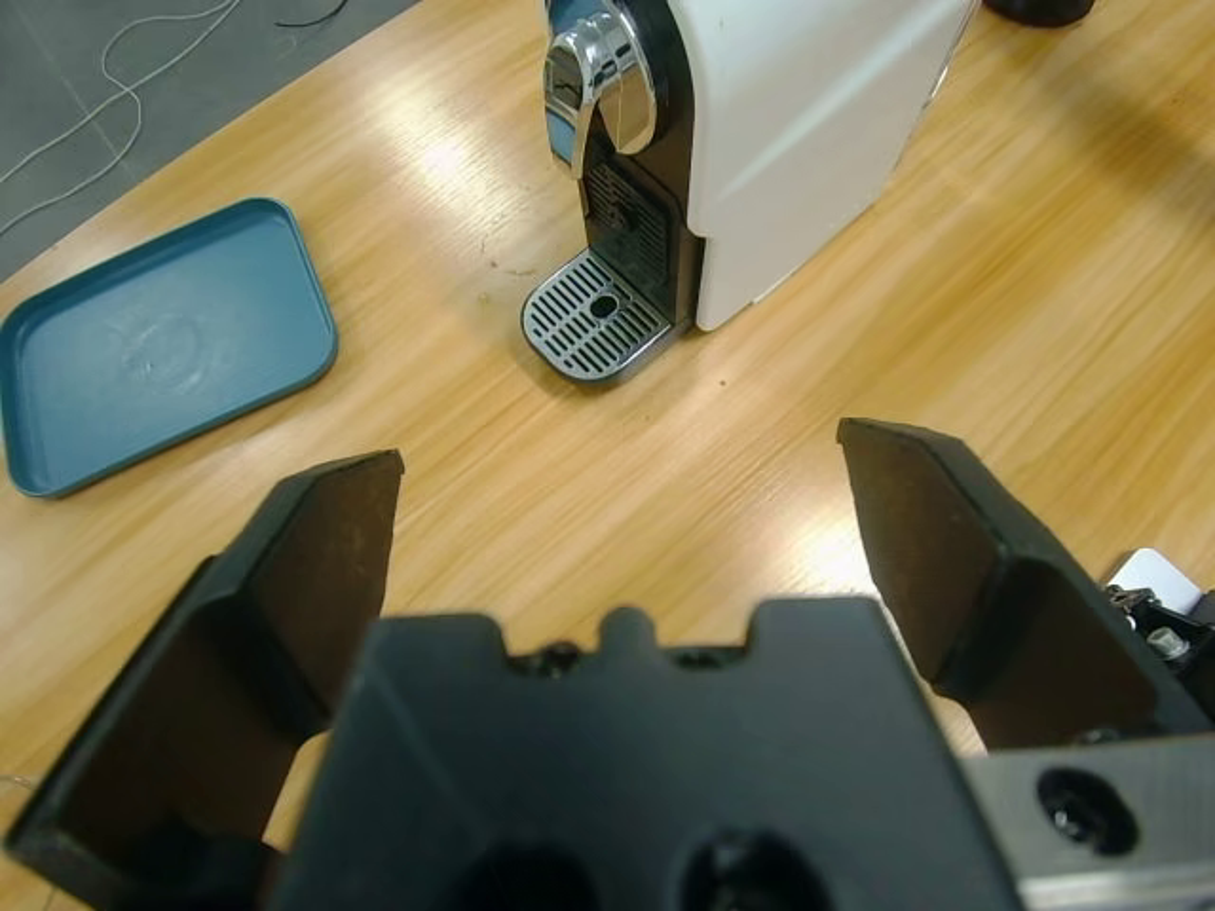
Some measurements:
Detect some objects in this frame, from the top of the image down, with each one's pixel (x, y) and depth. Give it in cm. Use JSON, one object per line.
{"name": "white coffee machine", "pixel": [712, 148], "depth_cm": 23.4}
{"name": "blue plastic tray", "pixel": [190, 329], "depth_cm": 40.3}

